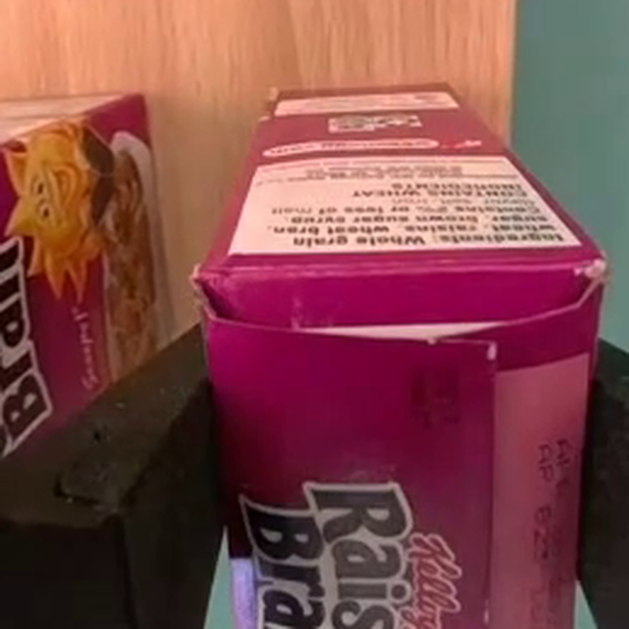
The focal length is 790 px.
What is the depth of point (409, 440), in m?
0.079
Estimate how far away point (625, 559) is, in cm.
7.7
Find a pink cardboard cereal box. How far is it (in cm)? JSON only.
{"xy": [399, 273], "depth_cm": 7.6}
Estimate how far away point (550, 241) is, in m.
0.081
